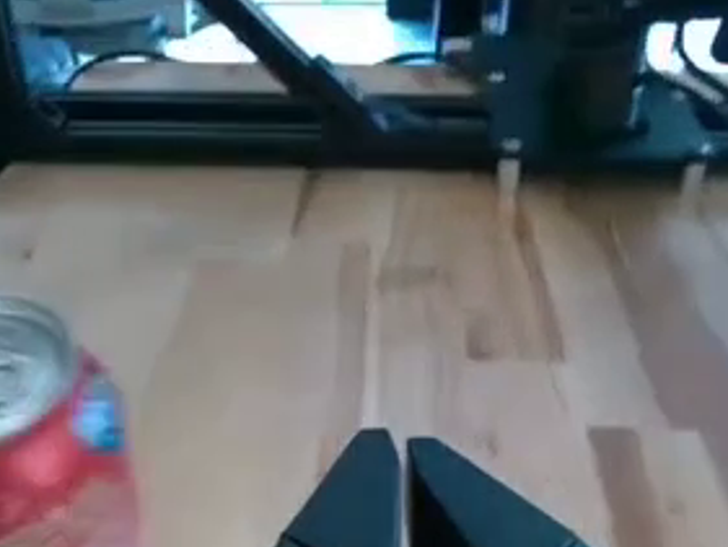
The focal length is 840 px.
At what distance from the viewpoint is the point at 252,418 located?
13.00 inches

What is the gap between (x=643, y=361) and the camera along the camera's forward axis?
0.36 m

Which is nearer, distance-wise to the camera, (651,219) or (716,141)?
(651,219)

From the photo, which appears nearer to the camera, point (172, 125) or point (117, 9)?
point (172, 125)

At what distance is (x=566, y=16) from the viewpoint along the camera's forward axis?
279 millimetres

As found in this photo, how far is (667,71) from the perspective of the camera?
1.811 feet

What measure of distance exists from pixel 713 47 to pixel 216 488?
0.23 metres

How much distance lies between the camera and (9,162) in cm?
51.8

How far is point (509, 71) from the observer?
0.57 metres

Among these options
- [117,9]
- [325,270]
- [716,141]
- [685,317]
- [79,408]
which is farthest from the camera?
[117,9]

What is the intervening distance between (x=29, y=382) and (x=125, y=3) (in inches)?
72.78

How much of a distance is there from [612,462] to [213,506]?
14.8 centimetres

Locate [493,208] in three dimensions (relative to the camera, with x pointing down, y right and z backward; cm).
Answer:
(-3.6, 7.2, -47.8)

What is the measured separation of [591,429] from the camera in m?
0.33

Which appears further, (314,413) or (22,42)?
(22,42)

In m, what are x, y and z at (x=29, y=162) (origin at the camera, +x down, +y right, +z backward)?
(-0.069, -0.209, -0.521)

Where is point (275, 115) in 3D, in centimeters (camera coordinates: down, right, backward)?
(-9.9, -5.6, -53.8)

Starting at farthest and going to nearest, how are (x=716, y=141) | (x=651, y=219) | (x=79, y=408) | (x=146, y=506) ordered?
(x=716, y=141), (x=651, y=219), (x=146, y=506), (x=79, y=408)

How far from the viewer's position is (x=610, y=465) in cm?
31.2

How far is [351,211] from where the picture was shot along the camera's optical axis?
47.3cm

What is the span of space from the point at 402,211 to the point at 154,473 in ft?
0.73

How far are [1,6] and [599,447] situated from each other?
39.5 cm

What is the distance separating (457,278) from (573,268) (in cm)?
6.0
